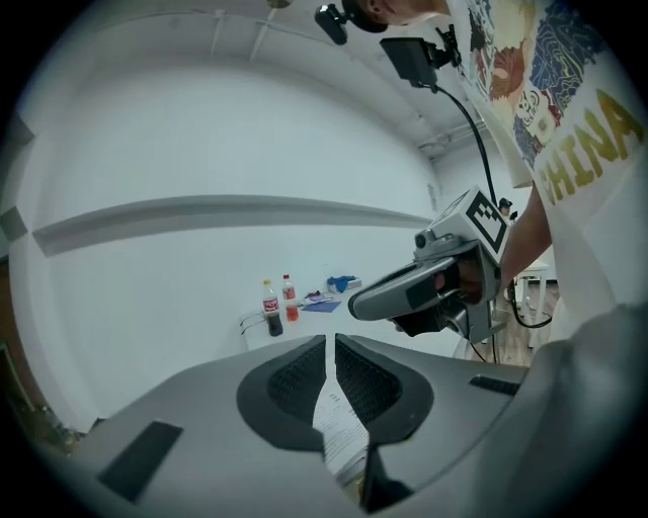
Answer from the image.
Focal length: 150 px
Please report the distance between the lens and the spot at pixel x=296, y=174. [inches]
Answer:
Close to 40.2 inches.
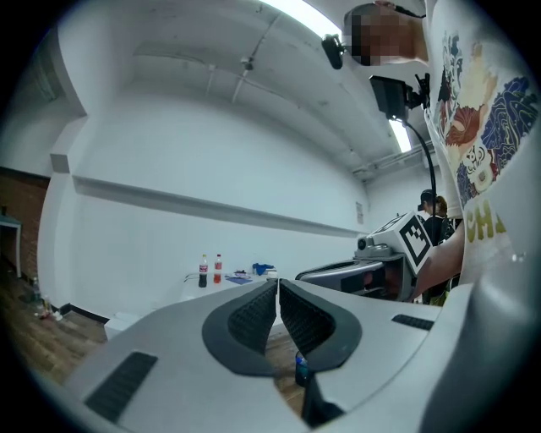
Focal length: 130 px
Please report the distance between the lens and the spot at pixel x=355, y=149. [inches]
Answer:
Close to 90.7 inches.
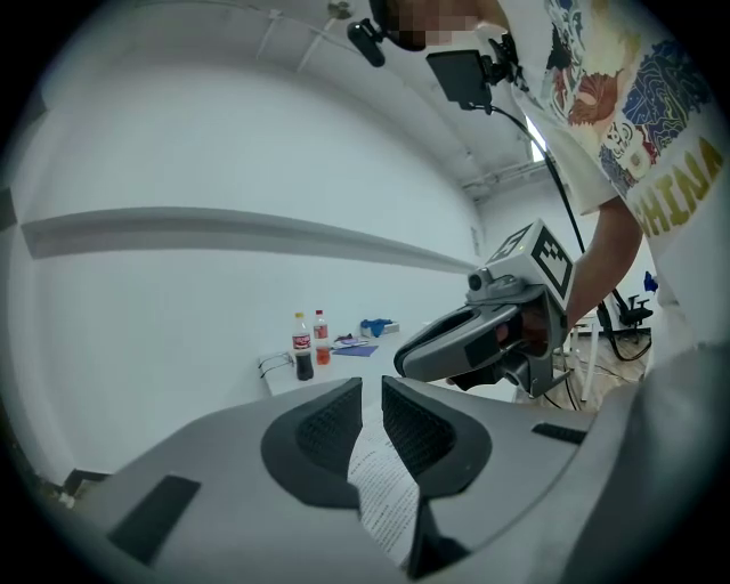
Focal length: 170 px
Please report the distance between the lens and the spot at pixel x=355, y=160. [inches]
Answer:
Close to 46.6 inches.
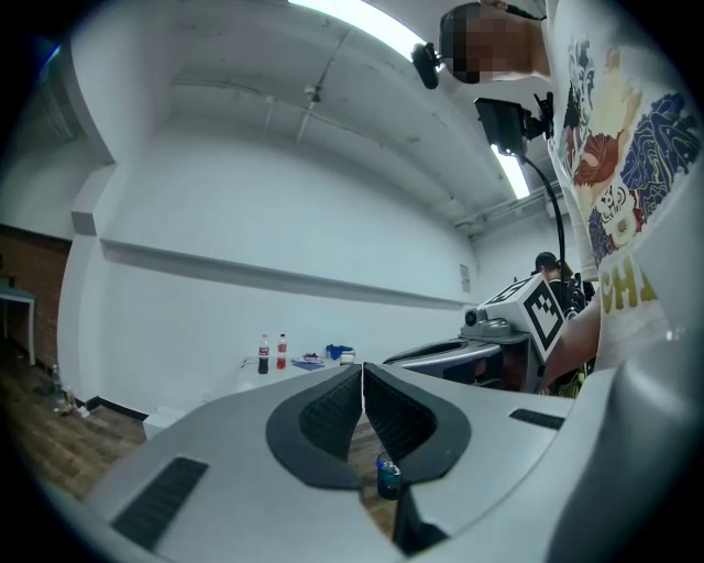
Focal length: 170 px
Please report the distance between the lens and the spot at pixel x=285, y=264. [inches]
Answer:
Close to 53.1 inches.
